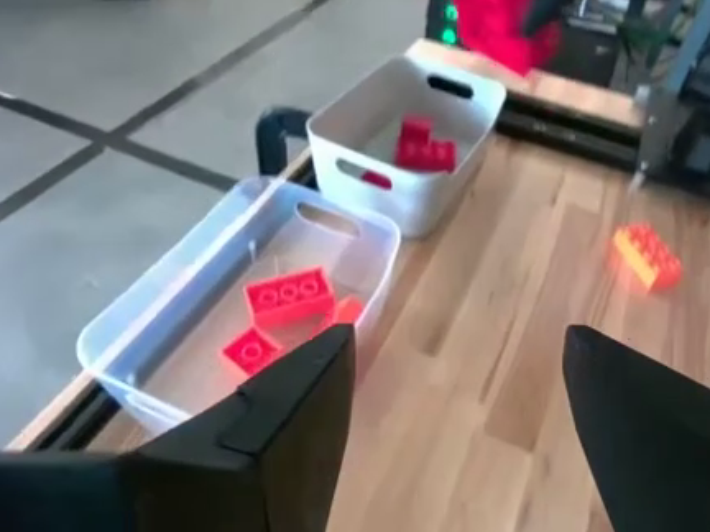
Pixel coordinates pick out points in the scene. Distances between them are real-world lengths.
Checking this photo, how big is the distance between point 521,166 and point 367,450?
1.228 feet

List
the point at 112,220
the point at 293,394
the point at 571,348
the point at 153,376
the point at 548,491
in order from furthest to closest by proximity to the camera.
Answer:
1. the point at 112,220
2. the point at 153,376
3. the point at 548,491
4. the point at 571,348
5. the point at 293,394

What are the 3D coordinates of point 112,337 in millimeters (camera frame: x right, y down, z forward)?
(-155, 46, 366)

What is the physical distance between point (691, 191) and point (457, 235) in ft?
0.932

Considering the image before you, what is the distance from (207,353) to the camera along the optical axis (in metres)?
0.419

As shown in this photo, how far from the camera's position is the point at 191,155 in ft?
6.364

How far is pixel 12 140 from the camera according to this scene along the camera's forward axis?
198.0 centimetres

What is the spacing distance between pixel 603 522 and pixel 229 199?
1.161 ft

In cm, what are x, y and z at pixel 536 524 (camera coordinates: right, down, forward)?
(11.7, 16.7, 33.2)

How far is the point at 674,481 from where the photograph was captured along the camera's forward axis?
6.8 centimetres

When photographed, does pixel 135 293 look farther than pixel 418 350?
No

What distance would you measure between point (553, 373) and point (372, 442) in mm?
153

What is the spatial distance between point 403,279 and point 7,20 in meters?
2.894

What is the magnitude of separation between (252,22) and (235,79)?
0.608 meters

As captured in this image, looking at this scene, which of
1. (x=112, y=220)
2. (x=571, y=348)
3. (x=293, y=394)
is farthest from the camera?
(x=112, y=220)

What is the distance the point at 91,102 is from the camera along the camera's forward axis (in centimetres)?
215.3

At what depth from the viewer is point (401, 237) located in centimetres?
51.1

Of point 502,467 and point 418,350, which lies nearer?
point 502,467

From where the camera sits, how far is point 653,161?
0.560 metres

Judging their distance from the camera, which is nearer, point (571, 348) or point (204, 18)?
point (571, 348)

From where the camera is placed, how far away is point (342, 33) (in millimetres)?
2678

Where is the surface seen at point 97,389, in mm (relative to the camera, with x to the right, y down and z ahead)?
(-175, 86, 391)

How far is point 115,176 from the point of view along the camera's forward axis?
184.8cm
